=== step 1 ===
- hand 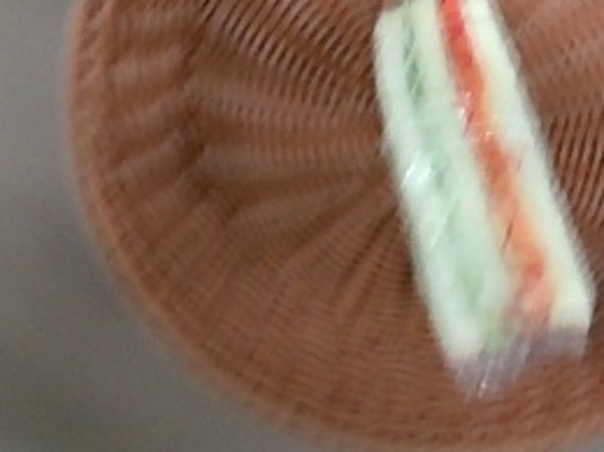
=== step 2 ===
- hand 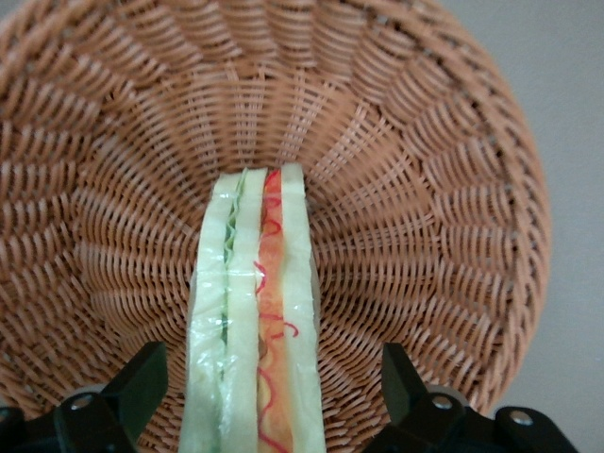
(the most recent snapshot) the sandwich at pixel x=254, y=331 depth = 13.6 cm
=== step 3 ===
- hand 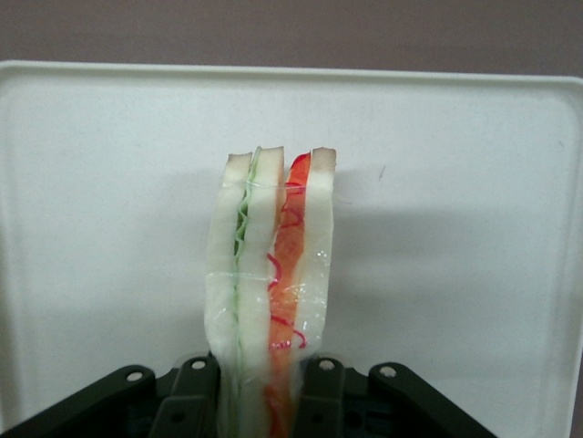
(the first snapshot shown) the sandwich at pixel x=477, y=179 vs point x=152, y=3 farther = Point x=152, y=3
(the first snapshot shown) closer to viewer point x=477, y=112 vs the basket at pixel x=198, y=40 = Point x=477, y=112
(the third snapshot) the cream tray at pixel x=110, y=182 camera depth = 21.3 cm
